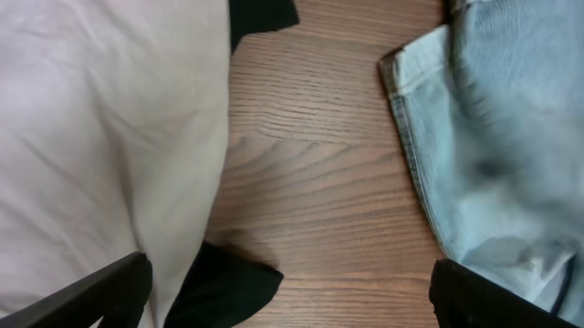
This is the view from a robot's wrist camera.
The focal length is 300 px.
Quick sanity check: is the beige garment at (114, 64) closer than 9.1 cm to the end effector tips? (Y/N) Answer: N
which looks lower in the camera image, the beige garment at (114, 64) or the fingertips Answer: The fingertips are lower in the camera image.
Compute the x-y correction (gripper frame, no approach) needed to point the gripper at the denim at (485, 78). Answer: Move the gripper 18.7 cm to the right and 2.2 cm up.
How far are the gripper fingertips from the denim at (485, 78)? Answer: I estimate 29.0 cm.
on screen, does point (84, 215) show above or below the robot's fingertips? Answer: In the frame, point (84, 215) is above the robot's fingertips.
